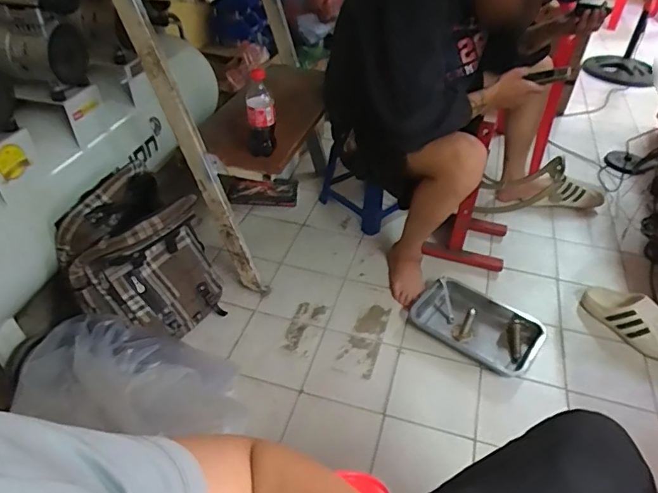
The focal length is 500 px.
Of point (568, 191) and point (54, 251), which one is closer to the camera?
point (54, 251)

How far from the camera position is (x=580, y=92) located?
2206 mm

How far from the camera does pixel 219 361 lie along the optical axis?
1.103 meters

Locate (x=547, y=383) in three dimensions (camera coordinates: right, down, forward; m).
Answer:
(0.503, 0.316, 1.141)

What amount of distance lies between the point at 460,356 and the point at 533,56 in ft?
2.508

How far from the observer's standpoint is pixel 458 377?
1.172 meters

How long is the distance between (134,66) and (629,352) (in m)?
1.354

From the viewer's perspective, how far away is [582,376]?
117.4 cm

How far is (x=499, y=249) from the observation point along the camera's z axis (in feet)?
4.878

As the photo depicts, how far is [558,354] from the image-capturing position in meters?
1.207

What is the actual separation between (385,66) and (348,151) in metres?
0.299

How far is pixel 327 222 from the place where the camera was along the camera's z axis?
5.123 ft

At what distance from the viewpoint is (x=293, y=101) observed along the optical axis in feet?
4.074

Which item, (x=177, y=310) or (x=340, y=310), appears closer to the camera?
(x=177, y=310)

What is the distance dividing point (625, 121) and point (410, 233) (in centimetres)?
142.1

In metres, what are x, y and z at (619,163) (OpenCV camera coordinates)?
(1.101, -0.313, 1.877)

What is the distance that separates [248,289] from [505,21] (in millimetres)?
910

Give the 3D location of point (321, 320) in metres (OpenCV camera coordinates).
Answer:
(-0.019, 0.191, 1.273)

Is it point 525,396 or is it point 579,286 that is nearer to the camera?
point 525,396

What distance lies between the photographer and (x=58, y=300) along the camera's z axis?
1208mm

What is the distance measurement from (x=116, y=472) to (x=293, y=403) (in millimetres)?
892

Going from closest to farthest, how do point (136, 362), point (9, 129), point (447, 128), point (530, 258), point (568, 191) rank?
point (9, 129), point (136, 362), point (447, 128), point (530, 258), point (568, 191)

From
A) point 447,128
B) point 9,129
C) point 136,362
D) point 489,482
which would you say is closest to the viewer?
point 489,482
